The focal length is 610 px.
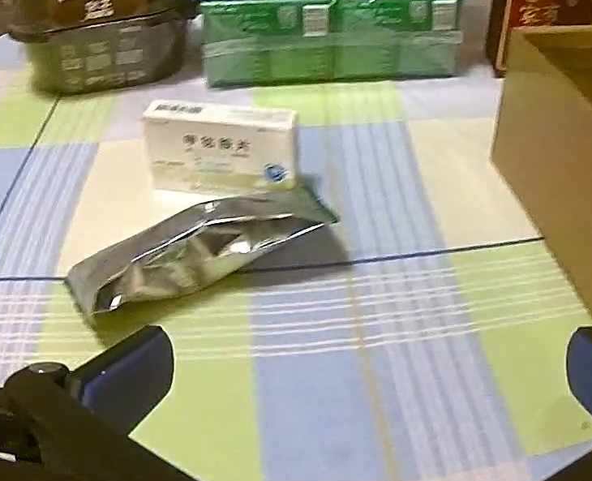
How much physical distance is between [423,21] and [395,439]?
0.41m

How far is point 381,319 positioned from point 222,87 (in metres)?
0.32

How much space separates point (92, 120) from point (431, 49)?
34.3cm

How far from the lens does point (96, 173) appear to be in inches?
19.86

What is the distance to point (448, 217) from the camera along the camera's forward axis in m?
0.46

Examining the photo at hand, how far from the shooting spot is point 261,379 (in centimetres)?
36.1

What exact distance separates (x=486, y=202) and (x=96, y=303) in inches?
11.95

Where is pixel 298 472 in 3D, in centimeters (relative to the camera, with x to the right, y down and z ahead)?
(-0.1, 12.5, 31.5)

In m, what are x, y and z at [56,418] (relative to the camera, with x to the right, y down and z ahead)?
(-0.035, 0.026, 0.081)

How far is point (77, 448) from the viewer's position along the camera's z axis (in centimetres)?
7.4

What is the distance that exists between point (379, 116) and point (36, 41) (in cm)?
33.8

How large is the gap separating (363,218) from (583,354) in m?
0.34

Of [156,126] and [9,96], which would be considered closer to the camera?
[156,126]

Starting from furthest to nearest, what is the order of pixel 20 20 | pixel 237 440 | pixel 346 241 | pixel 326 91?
pixel 326 91
pixel 20 20
pixel 346 241
pixel 237 440

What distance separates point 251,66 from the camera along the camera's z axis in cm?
57.8

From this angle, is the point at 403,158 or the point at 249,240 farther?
the point at 403,158

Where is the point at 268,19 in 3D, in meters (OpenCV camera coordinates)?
(-0.030, -0.205, 0.546)

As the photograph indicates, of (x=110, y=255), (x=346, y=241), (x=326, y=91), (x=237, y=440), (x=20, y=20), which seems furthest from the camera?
(x=326, y=91)

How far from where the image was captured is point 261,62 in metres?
0.57

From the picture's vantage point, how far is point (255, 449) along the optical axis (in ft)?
1.07

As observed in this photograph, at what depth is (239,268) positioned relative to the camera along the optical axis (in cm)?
42.8

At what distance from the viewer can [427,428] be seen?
1.083 ft
